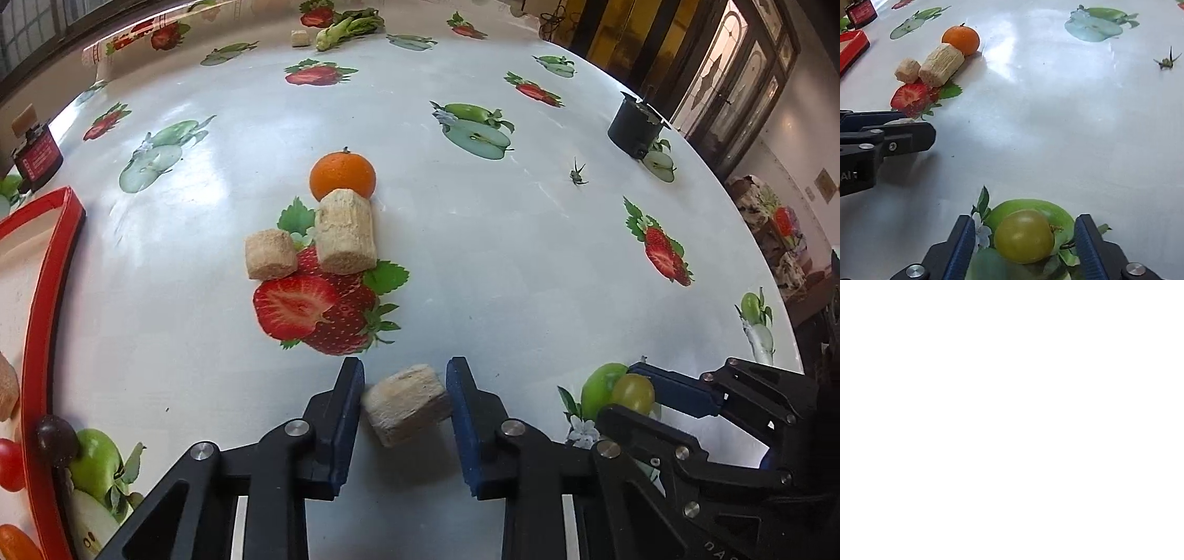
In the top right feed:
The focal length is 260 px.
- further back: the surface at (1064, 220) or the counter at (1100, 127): the counter at (1100, 127)
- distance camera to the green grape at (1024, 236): 4 in
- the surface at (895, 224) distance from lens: 6 in
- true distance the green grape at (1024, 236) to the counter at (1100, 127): 4 in
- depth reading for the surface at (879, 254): 5 in
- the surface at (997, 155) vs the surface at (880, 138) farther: the surface at (997, 155)
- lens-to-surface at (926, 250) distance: 5 in
